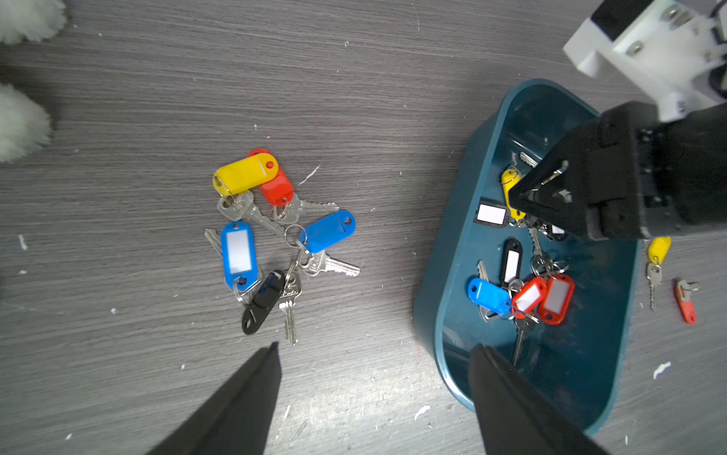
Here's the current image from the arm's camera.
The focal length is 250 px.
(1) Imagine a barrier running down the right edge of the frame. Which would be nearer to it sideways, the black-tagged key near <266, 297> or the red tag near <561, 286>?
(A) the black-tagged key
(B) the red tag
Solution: B
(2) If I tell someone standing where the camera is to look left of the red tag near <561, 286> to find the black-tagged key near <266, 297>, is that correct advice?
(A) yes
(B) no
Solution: A
